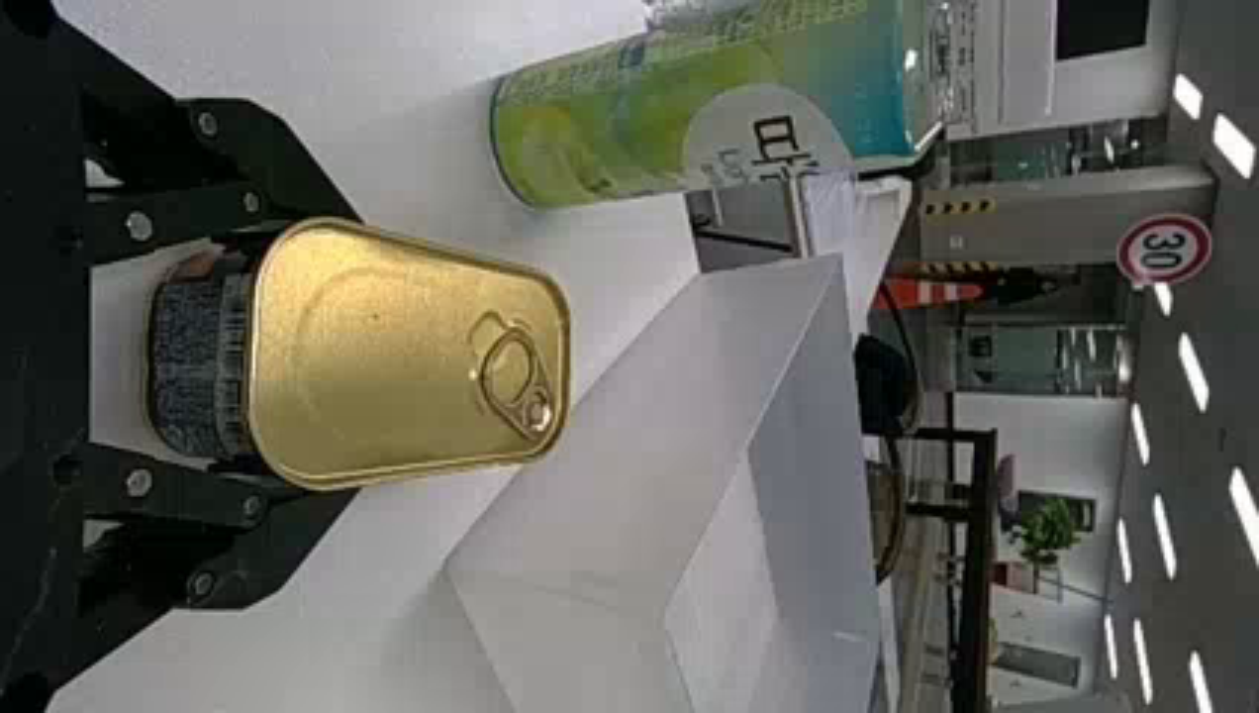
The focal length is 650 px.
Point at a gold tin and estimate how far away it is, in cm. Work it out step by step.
Location: (408, 363)
Edge pixels: (408, 239), (408, 476)
Size in pixels = 476 - 239 = 237 px
True size ≈ 5.5 cm
Distance from the camera = focal length * true size / size in pixels = 650 * 5.5 / 237 = 15.1 cm
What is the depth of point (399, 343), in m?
0.147
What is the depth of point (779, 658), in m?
0.504
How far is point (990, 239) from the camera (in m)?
6.708
